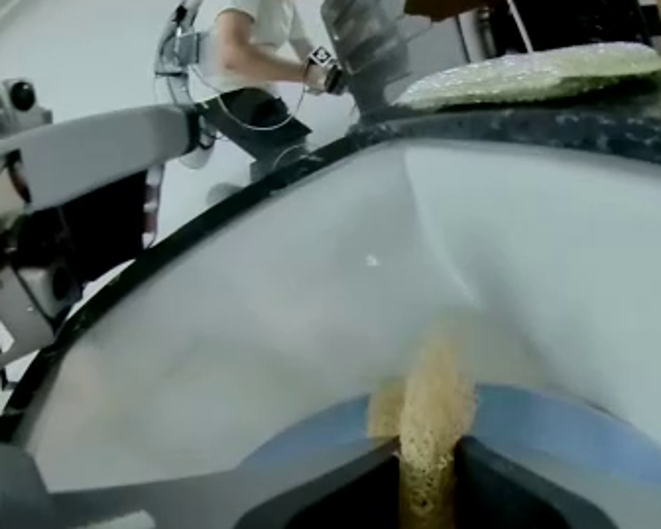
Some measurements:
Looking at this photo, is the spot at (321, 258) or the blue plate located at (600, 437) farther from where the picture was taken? The farther one is the spot at (321, 258).
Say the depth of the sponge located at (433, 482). That's 3.1 inches.
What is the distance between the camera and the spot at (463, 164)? Around 5.9 inches.
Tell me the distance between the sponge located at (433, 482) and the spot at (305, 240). Somewhere around 6.7 inches.
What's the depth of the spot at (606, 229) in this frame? Roughly 3.0 inches from the viewpoint.
